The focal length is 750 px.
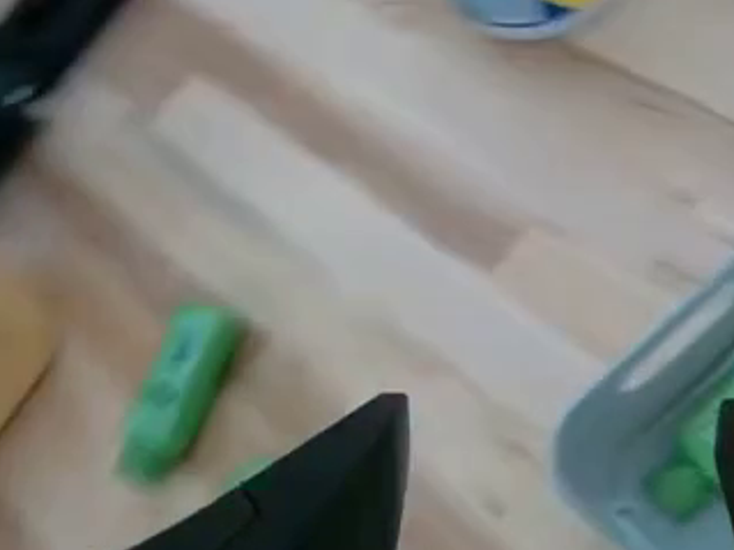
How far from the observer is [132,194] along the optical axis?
0.514 metres

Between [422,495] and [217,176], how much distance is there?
242 millimetres

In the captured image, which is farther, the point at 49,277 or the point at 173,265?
the point at 49,277

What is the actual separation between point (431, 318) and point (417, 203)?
0.220 feet

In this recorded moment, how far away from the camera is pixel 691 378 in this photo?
0.288 meters

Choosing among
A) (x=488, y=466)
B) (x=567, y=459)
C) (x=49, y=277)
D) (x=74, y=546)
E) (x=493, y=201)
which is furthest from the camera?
(x=49, y=277)

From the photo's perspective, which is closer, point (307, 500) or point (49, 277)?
point (307, 500)

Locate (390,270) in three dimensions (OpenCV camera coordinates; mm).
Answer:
(14, -2, 400)

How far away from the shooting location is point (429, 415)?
1.183 feet

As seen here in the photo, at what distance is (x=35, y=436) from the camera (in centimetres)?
47.6

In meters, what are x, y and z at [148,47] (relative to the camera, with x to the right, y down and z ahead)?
(-0.148, -0.159, 0.562)

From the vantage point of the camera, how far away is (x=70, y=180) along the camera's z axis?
1.792 ft

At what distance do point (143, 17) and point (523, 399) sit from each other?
408mm

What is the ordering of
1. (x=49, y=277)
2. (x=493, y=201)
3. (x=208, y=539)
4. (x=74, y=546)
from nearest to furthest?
(x=208, y=539), (x=493, y=201), (x=74, y=546), (x=49, y=277)

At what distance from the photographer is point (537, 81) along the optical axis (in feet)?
1.311

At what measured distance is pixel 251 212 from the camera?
460 millimetres

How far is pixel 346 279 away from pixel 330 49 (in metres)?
0.158

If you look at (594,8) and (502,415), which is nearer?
(502,415)

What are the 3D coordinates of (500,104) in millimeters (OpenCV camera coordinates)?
(74, -93, 406)

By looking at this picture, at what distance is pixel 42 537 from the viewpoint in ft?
1.463

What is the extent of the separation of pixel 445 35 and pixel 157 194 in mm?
206

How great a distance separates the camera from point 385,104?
0.443 meters

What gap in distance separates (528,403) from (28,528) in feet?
0.974
